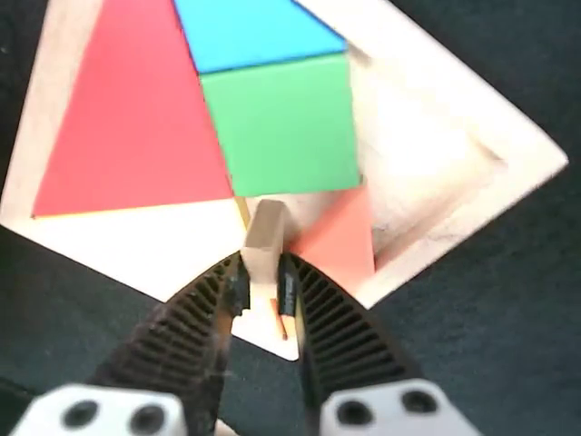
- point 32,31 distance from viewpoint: 4.0 inches
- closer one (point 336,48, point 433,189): point 336,48
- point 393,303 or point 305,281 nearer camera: point 305,281
